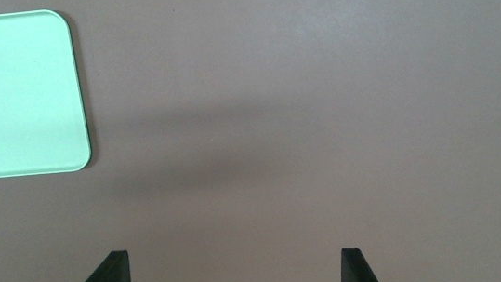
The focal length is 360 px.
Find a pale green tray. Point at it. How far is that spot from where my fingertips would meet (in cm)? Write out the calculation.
Where the fingertips would meet: at (236, 254), depth ≈ 16.4 cm
Pale green tray: at (22, 121), depth ≈ 60.0 cm
Ahead = object depth − fingertip depth = 60.0 − 16.4 = 43.6 cm
Right of the fingertips ≈ -38.8 cm
Down from the fingertips ≈ -6.3 cm
Distance = √(ahead² + right² + down²) = √(43.6² + (-38.8)² + (-6.3)²) = 58.7 cm
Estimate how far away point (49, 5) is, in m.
0.570
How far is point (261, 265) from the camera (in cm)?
64.0
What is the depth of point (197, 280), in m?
0.649
